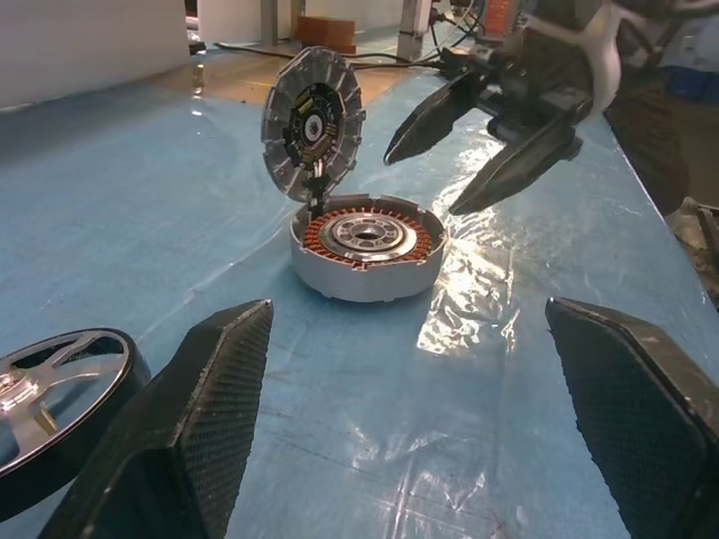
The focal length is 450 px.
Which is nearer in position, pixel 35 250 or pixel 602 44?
pixel 602 44

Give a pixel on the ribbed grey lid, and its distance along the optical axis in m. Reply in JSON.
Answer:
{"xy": [312, 116], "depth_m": 0.263}

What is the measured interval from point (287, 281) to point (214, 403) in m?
0.20

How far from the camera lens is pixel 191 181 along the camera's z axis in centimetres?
37.8

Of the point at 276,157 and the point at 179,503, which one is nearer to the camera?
the point at 179,503

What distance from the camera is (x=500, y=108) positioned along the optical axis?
9.73 inches

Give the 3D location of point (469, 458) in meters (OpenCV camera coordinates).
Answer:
(0.043, 0.073, 0.173)

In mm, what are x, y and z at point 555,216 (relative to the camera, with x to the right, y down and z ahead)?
(161, -48, 363)

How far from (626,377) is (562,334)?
24mm

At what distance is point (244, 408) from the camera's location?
0.279 ft

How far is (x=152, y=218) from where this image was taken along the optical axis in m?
0.32

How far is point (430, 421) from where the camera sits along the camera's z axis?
187mm

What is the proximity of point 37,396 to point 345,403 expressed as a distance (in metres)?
0.12

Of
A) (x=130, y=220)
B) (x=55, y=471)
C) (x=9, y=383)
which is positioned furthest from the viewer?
(x=130, y=220)

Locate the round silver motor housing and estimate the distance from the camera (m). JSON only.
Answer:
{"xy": [367, 246], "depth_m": 0.255}

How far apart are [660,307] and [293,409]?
0.740ft

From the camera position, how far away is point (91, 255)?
27.6 centimetres

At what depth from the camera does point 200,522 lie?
0.07 m

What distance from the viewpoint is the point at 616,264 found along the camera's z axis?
30.4 centimetres
